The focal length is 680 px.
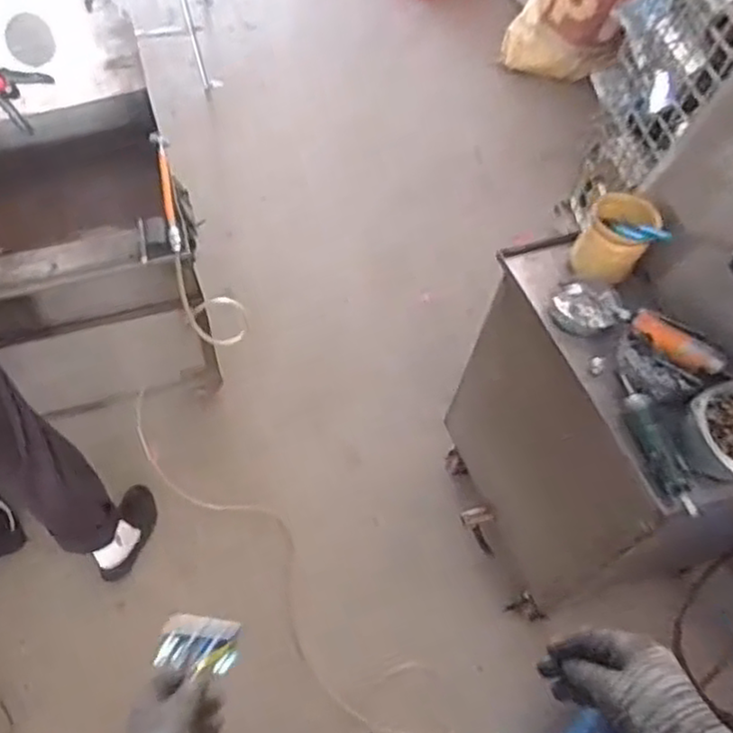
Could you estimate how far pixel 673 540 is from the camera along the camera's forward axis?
1.594m

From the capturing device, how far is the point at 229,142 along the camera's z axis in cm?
246.7

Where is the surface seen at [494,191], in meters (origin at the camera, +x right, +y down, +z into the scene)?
(0.392, -0.558, 2.396)

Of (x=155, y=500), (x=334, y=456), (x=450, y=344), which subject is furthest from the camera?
(x=450, y=344)

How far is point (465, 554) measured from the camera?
64.40 inches

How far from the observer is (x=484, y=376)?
154.8 centimetres

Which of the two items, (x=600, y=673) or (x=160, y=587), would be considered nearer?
(x=600, y=673)

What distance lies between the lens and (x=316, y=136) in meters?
2.654

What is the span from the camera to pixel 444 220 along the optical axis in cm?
233.4

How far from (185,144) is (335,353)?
965 millimetres

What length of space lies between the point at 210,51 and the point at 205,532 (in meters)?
1.864

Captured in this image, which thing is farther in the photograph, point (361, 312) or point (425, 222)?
point (425, 222)

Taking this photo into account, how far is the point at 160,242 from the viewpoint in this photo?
121.7cm

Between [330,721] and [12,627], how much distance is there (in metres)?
0.754

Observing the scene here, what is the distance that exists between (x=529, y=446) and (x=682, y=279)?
0.487m

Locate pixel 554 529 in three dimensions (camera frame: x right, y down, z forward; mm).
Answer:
(388, 356, 1519)

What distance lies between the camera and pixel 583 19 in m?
2.442

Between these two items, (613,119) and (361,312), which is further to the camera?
(361,312)

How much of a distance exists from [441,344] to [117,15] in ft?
3.773

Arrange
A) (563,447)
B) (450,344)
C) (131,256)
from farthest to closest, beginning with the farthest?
(450,344)
(563,447)
(131,256)

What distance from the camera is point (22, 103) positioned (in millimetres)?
1372

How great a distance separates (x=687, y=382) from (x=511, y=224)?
1.206m

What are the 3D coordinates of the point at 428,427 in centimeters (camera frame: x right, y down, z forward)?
(15.1, 17.2, 186.6)
